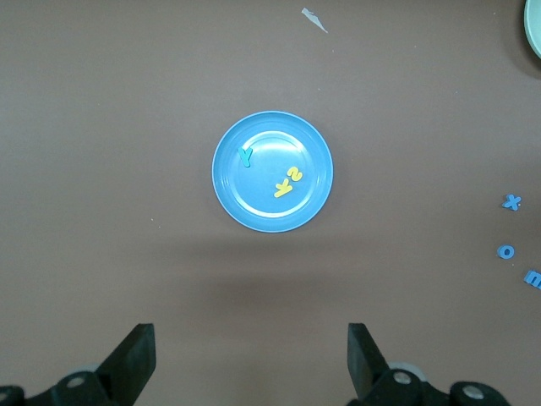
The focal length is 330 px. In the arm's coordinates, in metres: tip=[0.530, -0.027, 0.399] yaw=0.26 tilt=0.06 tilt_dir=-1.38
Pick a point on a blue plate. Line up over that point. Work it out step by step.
Blue plate: at (254, 212)
Where the gripper would land: (268, 208)
Error right in the image ≈ -0.024 m
Error up in the image ≈ -0.006 m
Image right, in the arm's axes = (cos(yaw), sin(yaw)) = (cos(0.26), sin(0.26)) = (0.966, 0.257)
Image up, in the arm's axes = (-sin(yaw), cos(yaw)) = (-0.257, 0.966)
Move = error right * image right + error up * image up = -0.024 * (0.966, 0.257) + (-0.006) * (-0.257, 0.966) = (-0.022, -0.012) m
New position = tip + move = (0.530, -0.027) + (-0.022, -0.012) = (0.508, -0.039) m
Distance to move = sqrt((-0.022)^2 + (-0.012)^2) = 0.025 m
Lined up before moving (within 0.02 m)? 0.025 >= 0.02, so no
